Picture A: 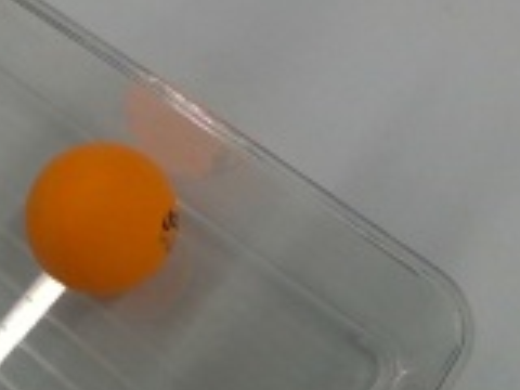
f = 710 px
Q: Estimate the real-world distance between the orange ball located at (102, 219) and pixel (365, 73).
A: It's about 104 mm.
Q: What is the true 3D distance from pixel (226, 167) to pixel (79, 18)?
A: Roughly 79 mm in a straight line.
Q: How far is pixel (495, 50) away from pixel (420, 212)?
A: About 63 mm apart.
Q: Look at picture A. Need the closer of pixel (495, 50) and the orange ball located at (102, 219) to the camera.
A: Looks like the orange ball located at (102, 219).
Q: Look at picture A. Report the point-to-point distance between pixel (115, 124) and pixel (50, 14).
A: 50 mm or so.
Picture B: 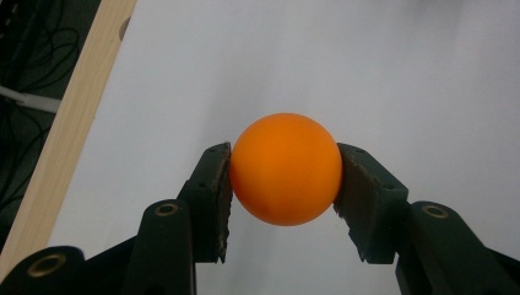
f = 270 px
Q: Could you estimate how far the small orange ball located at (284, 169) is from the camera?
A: 73 mm from the camera.
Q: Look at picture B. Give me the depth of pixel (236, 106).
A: It's about 314 mm away.
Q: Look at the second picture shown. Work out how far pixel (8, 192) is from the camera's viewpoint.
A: That's 1286 mm.
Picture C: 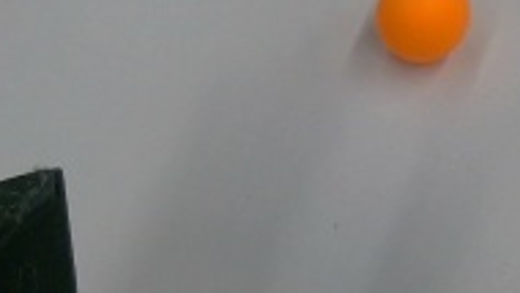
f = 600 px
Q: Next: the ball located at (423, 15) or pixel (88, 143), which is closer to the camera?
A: The closer one is the ball located at (423, 15).
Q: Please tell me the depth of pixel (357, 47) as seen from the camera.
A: I'd say 286 mm.
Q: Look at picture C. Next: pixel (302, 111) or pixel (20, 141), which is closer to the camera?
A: Should be pixel (302, 111).
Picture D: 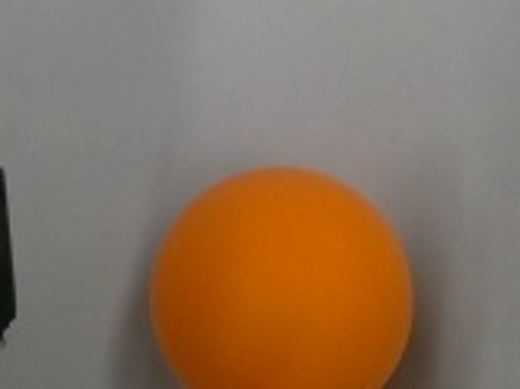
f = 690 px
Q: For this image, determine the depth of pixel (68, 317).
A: Close to 137 mm.
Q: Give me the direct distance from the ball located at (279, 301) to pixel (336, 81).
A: About 61 mm apart.
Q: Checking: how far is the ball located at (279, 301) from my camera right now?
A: About 96 mm.
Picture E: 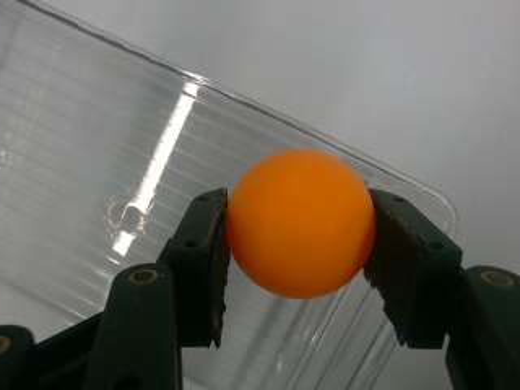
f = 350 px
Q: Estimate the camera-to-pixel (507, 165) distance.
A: 179 mm from the camera.
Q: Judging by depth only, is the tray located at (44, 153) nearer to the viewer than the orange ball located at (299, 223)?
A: no
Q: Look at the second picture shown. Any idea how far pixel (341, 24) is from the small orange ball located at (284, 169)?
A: It's about 284 mm.
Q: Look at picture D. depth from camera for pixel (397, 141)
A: Somewhere near 138 mm.
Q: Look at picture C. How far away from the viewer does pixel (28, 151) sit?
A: 319 mm, roughly.
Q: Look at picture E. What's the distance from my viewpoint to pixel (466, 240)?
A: Its depth is about 186 mm.
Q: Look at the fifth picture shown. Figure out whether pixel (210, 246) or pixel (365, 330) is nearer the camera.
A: It looks like pixel (210, 246) is nearer.
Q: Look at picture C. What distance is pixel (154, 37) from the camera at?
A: 325 mm, roughly.
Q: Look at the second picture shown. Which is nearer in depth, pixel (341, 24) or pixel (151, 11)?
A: Closer: pixel (341, 24)
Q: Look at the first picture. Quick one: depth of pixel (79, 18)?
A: 245 mm or so.
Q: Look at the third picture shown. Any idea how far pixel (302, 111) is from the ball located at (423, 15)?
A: Somewhere around 72 mm.
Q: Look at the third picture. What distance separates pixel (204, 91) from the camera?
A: About 302 mm.
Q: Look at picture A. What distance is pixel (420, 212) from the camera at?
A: Around 218 mm.
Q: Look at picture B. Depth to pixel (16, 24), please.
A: I'd estimate 1572 mm.
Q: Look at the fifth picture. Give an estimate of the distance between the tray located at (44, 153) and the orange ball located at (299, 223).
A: My estimate is 194 mm.
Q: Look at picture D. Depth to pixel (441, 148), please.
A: Roughly 138 mm.
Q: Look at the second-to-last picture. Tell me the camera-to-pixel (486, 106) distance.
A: About 139 mm.
